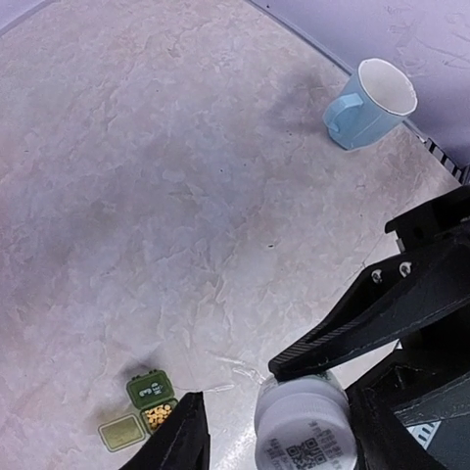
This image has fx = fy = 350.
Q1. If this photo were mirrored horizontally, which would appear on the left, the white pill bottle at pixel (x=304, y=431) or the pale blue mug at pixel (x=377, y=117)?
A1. The pale blue mug.

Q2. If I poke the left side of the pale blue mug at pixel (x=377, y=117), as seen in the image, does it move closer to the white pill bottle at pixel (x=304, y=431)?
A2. No.

